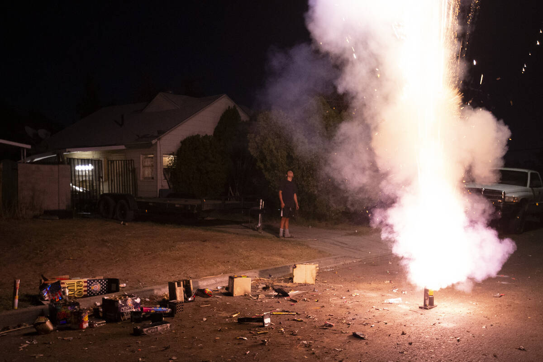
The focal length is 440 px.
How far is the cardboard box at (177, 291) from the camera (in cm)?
646.9
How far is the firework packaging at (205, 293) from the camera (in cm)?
706.2
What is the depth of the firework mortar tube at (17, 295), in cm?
567.6
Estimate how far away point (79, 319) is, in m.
5.387
